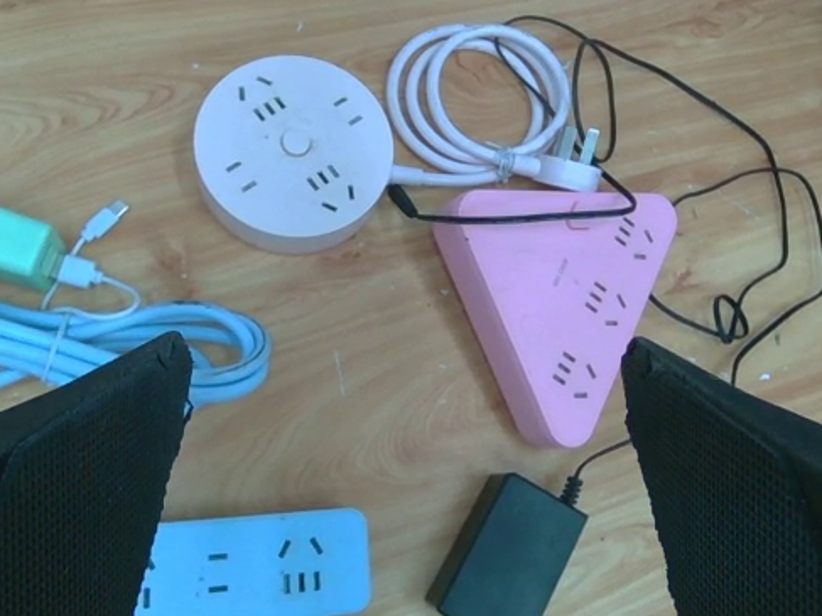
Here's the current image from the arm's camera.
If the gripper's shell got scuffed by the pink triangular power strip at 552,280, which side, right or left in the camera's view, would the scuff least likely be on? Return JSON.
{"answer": "left"}

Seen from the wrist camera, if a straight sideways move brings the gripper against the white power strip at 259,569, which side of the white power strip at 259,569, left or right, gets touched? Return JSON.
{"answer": "right"}

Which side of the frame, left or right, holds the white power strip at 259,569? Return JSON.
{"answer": "left"}

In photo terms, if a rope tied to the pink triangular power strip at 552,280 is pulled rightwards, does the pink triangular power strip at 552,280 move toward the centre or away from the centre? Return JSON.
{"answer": "away from the centre"}

